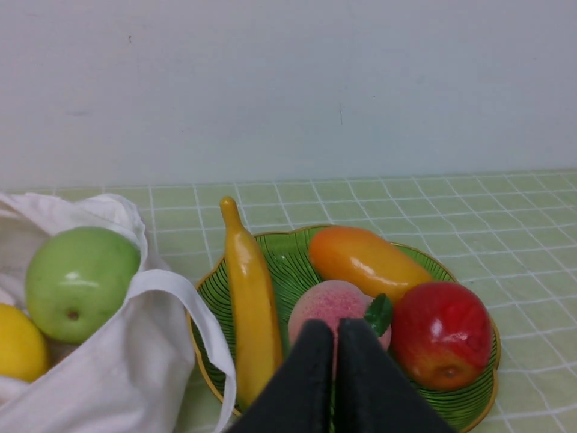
Question: Would you say the point at x=558, y=131 sits under 120 centimetres away from the camera? Answer in JSON.
Answer: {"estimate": true}

Question: Of the point at x=422, y=47 and the point at x=472, y=193, which has the smaller depth? Answer in JSON.
Answer: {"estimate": "point at x=422, y=47"}

Question: Estimate depth: the point at x=12, y=87. Give it in centimeters. Answer in JSON.
Answer: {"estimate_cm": 52.9}

Question: how far away is the point at x=110, y=82 from the camera in this shot
Give it in centimeters. Answer in JSON.
Answer: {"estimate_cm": 54.6}

